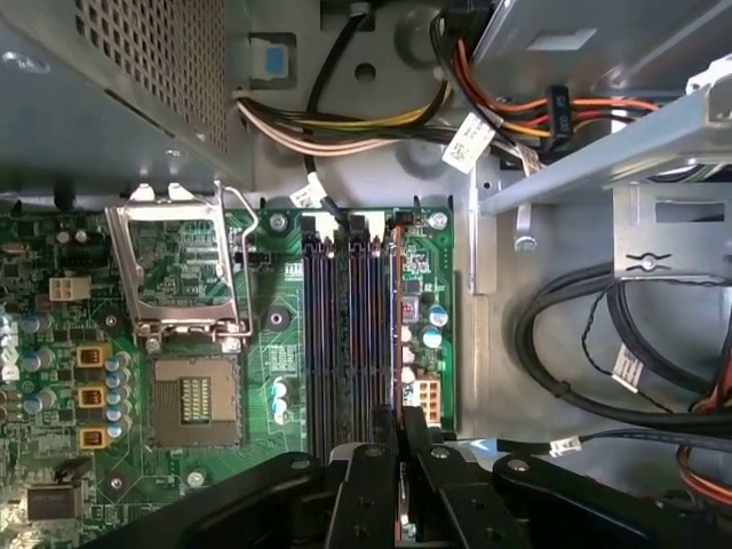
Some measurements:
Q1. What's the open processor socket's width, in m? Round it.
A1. 0.04

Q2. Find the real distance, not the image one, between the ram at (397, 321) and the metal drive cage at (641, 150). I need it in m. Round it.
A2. 0.12

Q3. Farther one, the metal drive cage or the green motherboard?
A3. green motherboard

